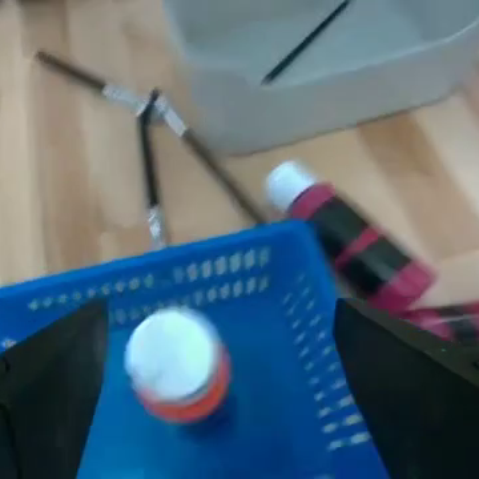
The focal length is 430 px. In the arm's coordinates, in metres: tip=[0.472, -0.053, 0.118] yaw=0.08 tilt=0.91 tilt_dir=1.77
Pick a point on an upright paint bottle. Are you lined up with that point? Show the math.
Upright paint bottle: at (174, 366)
Spot straight below the gripper: (248, 410)
Gap right in the image: about -0.017 m
Gap up in the image: about -0.005 m, after correcting for the viewing angle (in raw pixels, the point is above the landing spot)
Image right, in the arm's axes = (cos(yaw), sin(yaw)) = (cos(0.08), sin(0.08)) = (0.997, 0.080)
Image up, in the arm's axes = (-sin(yaw), cos(yaw)) = (-0.080, 0.997)
Move = gap right * image right + gap up * image up = -0.017 * (0.997, 0.080) + (-0.005) * (-0.080, 0.997) = (-0.017, -0.006) m
New position = tip + move = (0.472, -0.053) + (-0.017, -0.006) = (0.455, -0.059) m
Length of the move = sqrt((-0.017)^2 + (-0.006)^2) = 0.018 m
Lined up (within 0.02 m)? 0.018 < 0.02, so yes
